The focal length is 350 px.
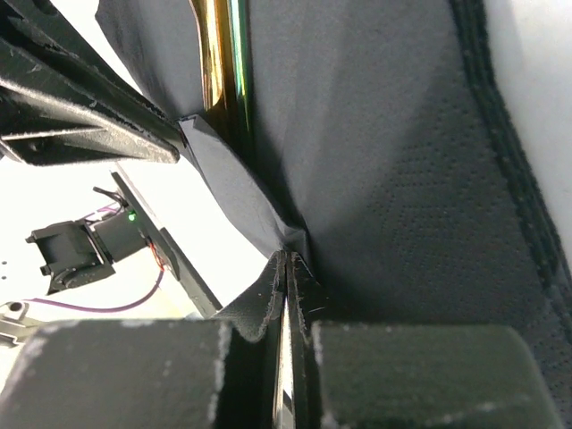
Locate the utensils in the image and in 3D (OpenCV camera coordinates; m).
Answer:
(220, 63), at (-0.023, -0.052, 0.117)

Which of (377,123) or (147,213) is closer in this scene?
(377,123)

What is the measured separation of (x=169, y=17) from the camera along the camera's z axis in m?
0.137

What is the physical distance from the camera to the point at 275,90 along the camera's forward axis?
0.102 m

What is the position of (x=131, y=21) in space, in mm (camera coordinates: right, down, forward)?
(-79, -97, 172)

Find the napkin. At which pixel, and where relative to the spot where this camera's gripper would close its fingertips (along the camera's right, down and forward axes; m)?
(384,134), offset (0.022, -0.035, -0.072)

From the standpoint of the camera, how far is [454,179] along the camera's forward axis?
0.226 feet

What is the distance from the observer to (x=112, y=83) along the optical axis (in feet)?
0.549

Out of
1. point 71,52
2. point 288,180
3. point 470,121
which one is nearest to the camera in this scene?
point 470,121

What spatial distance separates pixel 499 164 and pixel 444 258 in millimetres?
28

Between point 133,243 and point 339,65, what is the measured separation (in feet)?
1.614

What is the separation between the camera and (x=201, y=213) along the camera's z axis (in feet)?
0.853

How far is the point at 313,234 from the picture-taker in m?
0.127

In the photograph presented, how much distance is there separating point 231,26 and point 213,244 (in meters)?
0.199

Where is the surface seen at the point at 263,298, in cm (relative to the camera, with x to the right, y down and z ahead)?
(-0.7, 2.2, 9.3)

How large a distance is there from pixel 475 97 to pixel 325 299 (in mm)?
58

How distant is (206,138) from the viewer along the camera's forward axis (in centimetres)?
14.5

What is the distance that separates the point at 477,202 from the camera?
0.220 ft

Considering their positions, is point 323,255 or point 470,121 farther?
point 323,255
